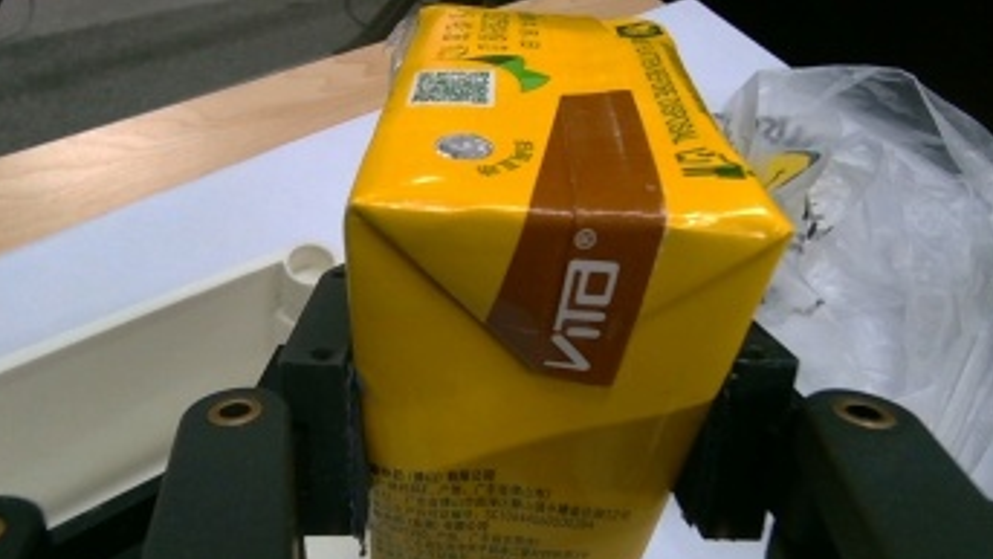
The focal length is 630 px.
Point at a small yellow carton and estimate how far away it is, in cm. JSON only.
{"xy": [568, 233], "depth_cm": 6.0}
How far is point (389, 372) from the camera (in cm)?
7.3
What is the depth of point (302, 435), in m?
0.08
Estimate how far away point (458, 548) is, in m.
0.09
